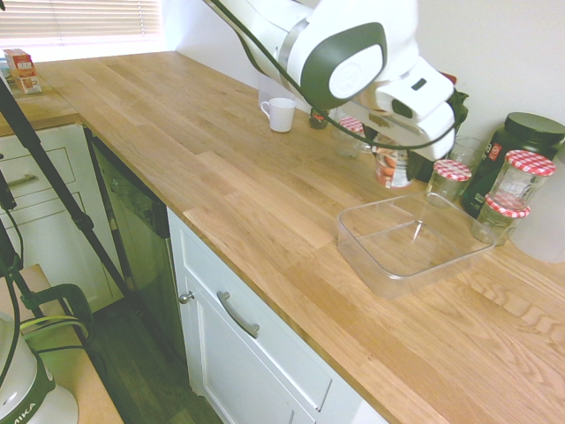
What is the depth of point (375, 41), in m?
0.362
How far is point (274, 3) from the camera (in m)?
0.417
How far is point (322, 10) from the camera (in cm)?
36.6
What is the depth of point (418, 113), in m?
0.428
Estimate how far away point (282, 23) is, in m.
0.401
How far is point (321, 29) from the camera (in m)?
0.359
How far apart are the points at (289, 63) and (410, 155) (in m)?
0.260
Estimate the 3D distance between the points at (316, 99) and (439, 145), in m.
0.191
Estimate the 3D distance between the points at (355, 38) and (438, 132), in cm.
17.5
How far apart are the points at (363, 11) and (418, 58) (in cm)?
11.8
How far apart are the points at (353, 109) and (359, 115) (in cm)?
1.4
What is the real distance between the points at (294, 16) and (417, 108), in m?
0.181
